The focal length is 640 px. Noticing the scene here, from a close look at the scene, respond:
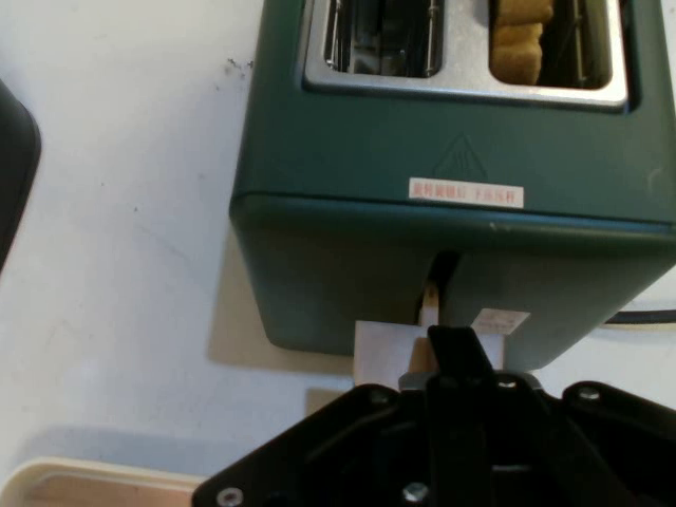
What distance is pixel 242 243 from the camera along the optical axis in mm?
187

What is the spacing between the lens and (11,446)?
0.29 metres

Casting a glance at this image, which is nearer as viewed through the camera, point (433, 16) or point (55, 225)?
point (433, 16)

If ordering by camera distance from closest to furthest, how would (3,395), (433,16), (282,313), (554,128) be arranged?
(554,128) → (433,16) → (282,313) → (3,395)

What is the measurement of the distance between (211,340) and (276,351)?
3.2cm

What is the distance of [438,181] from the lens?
170 millimetres

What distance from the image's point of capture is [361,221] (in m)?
0.17

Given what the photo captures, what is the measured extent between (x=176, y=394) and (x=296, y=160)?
0.560 feet

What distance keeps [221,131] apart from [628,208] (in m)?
0.24

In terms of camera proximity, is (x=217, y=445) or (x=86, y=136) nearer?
(x=217, y=445)

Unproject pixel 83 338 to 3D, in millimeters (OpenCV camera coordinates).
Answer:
(-123, 42, 311)

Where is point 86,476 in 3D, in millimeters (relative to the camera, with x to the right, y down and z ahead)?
(-110, 98, 280)

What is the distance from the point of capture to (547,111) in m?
0.18

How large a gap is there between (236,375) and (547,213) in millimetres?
185

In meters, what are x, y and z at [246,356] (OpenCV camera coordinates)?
(-0.044, 0.050, 0.308)

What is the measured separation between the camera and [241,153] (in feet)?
0.58

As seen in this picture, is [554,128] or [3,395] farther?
[3,395]

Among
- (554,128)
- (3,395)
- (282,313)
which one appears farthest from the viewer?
(3,395)

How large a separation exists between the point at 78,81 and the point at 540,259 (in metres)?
0.29

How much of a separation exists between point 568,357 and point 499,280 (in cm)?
13.8

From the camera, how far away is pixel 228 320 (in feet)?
1.03

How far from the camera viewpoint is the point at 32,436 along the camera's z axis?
29.4 cm

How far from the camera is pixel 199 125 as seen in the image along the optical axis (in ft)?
1.17
